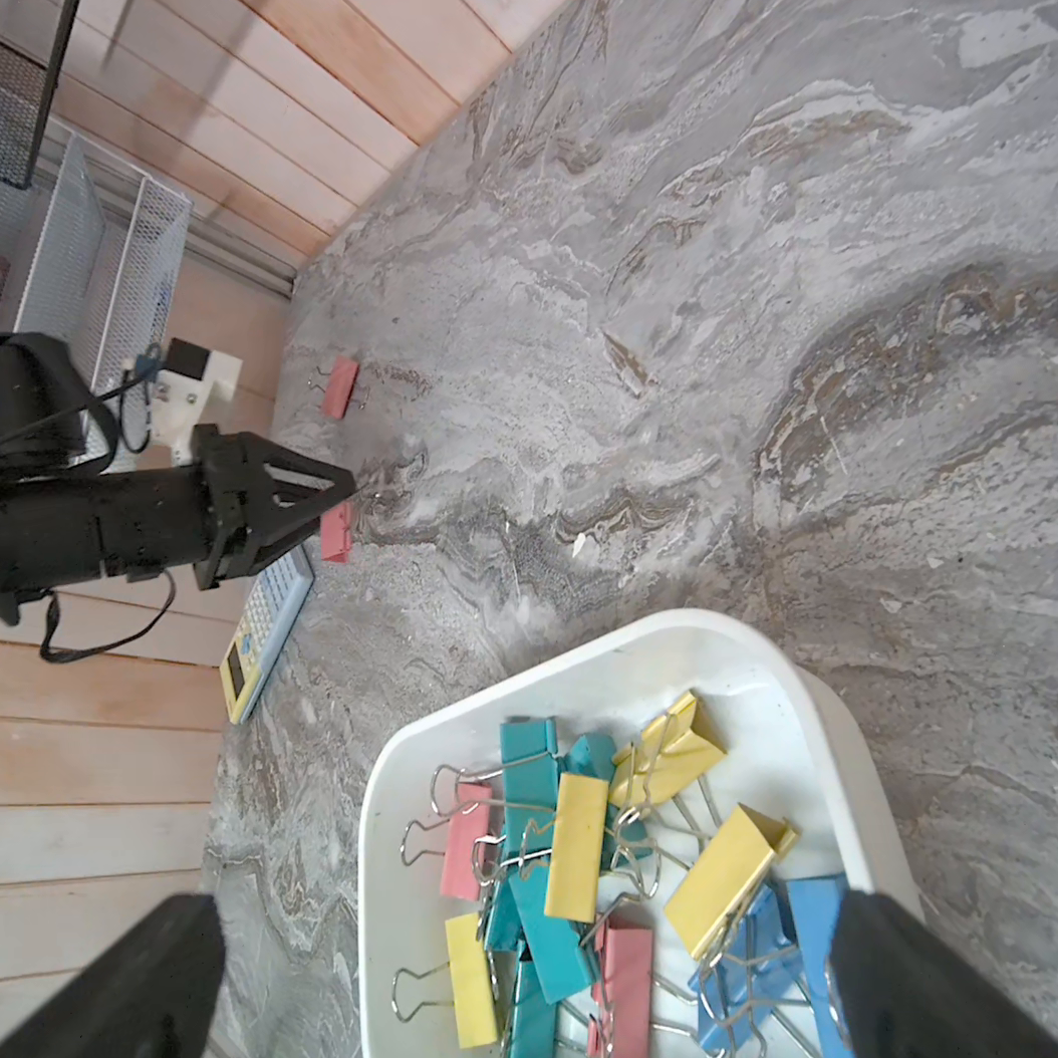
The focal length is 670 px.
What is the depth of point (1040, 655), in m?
0.21
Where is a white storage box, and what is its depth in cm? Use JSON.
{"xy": [653, 659], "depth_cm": 25.6}
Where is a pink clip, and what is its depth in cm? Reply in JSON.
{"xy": [473, 793], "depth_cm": 34.6}
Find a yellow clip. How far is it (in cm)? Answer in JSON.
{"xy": [754, 839], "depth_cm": 23.4}
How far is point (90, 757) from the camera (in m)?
0.68
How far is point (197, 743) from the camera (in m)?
0.75
